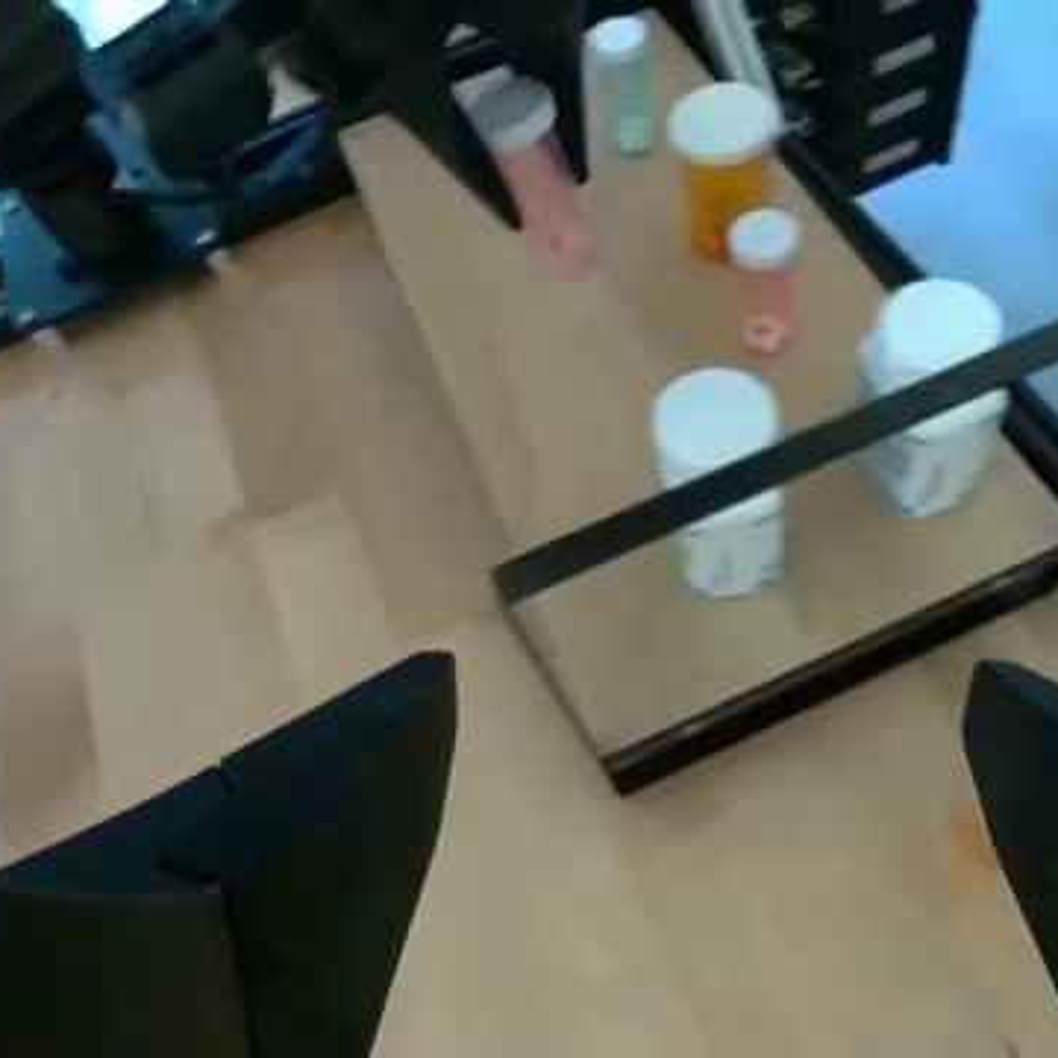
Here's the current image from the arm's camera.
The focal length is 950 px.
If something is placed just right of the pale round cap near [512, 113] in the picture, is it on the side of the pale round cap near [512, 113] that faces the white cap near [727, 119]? yes
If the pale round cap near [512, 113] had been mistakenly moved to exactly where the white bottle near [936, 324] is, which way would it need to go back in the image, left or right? left
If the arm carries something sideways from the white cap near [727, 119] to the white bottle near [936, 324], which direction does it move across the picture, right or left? right
